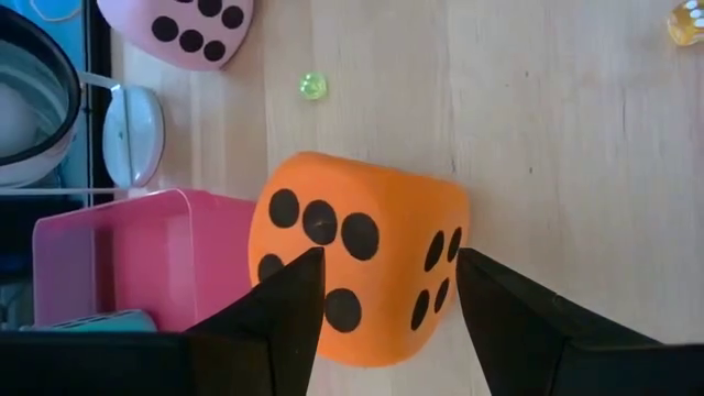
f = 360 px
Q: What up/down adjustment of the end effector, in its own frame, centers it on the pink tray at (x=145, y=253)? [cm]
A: 10.7 cm down
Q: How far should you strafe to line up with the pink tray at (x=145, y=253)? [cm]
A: 21.2 cm to the left
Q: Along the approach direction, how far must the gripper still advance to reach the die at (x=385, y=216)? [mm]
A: 17 mm
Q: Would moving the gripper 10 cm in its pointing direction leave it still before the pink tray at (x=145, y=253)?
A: Yes
